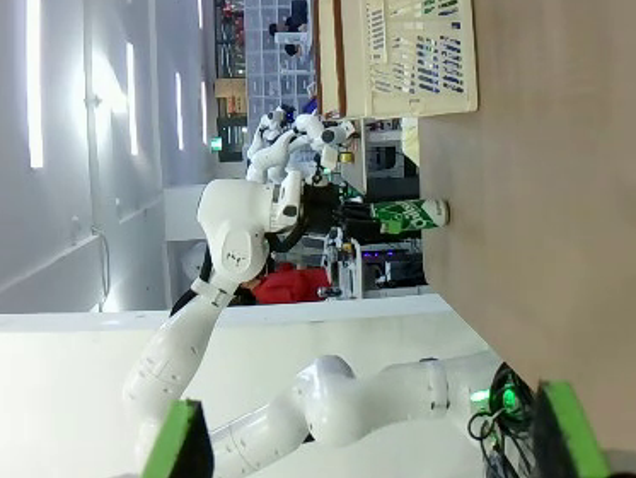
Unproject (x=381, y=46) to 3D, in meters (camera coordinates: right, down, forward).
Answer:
(0.084, -0.255, 0.798)

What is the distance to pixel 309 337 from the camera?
5.052 feet

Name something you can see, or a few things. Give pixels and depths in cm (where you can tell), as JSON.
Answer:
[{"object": "basket", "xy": [418, 43], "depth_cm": 79.6}, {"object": "can", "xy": [411, 214]}]

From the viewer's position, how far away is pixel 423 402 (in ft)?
3.558

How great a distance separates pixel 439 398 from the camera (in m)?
1.085

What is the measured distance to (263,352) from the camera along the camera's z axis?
5.045 ft

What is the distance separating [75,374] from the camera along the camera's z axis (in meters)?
1.544

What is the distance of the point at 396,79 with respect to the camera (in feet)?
2.643

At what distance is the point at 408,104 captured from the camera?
0.813 m

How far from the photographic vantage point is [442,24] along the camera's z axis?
0.792m

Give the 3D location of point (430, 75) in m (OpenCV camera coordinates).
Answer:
(0.151, -0.217, 0.805)
